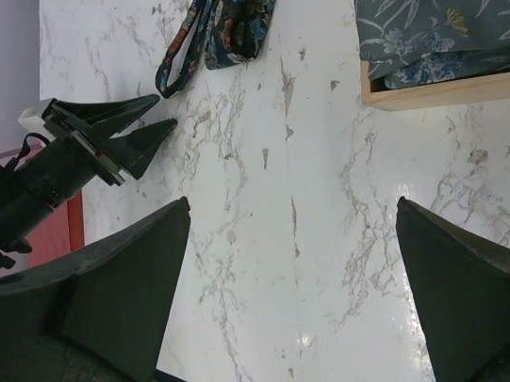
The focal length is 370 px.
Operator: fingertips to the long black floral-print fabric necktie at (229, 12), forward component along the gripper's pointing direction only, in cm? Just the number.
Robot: 24.2
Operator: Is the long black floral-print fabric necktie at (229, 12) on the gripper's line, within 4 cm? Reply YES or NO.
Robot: NO.
